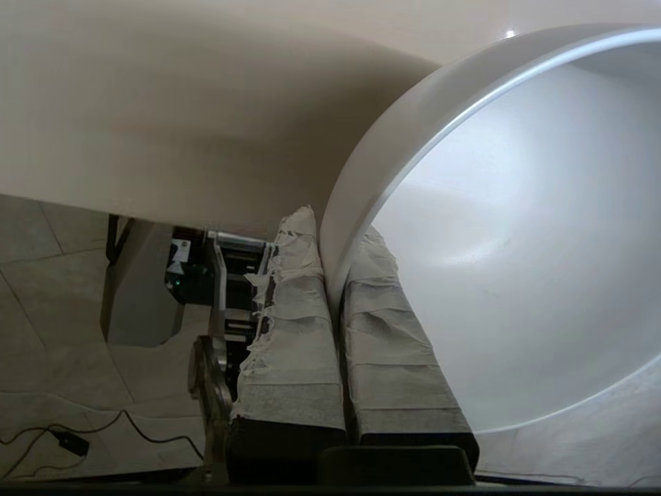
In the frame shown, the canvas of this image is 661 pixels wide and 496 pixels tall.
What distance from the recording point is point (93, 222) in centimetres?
113.7

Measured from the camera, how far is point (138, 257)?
954 mm

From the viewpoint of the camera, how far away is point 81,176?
0.641 feet

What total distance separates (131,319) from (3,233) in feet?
1.431

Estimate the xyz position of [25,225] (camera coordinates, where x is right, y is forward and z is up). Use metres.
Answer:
(-0.795, 1.098, 0.059)

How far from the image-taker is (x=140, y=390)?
4.944 feet

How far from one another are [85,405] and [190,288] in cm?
78.9

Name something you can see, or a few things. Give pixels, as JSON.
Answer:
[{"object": "dish", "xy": [537, 228]}]

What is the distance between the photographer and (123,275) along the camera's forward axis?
970 millimetres

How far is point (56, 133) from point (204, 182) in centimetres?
6.8

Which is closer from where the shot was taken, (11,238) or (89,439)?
(11,238)

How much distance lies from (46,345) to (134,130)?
1419 mm

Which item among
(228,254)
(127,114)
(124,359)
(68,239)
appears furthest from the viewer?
(124,359)

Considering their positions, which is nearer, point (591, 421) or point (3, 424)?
point (3, 424)

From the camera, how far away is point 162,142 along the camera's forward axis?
0.200m

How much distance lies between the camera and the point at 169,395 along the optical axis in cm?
155.8

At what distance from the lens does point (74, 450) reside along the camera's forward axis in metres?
1.602

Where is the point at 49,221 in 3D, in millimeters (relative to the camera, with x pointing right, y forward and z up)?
(-735, 1107, 70)
